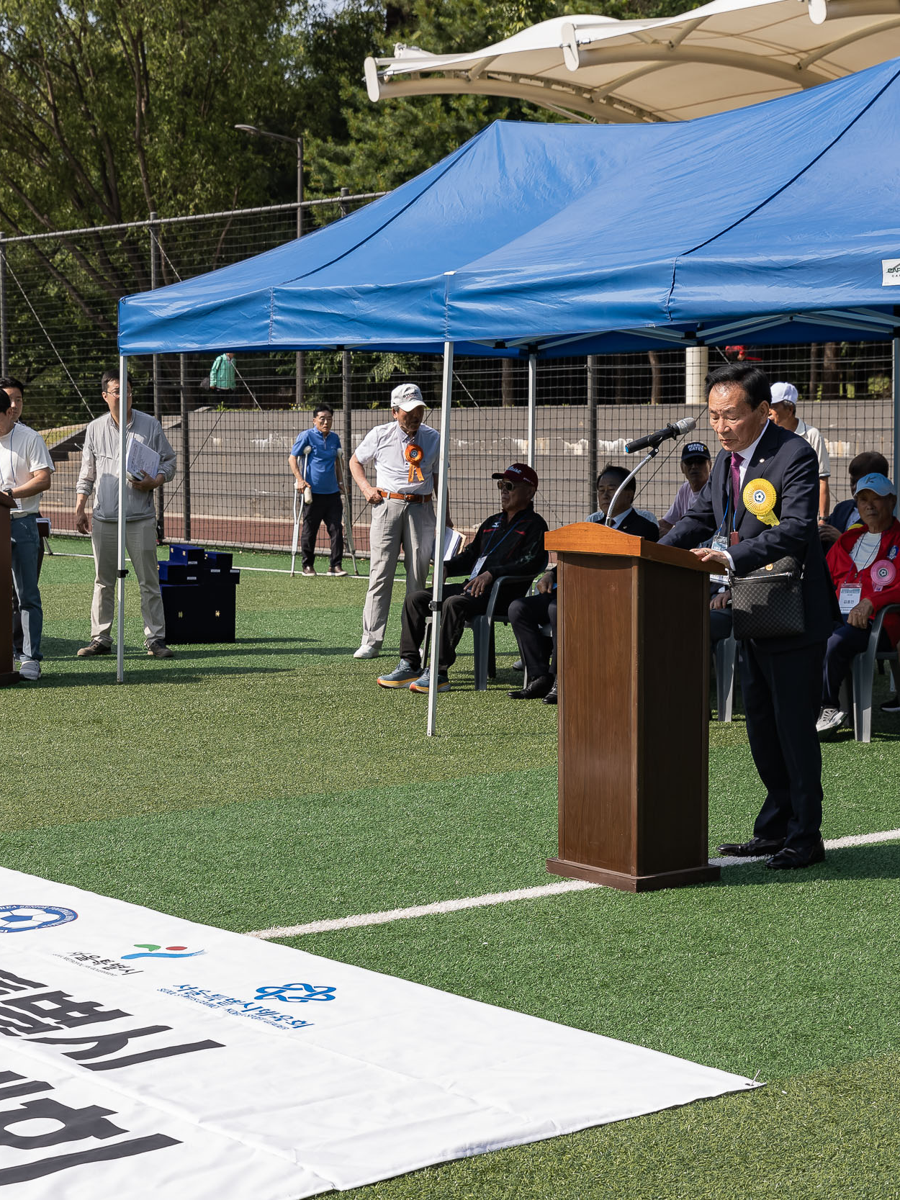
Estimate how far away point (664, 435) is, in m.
6.365
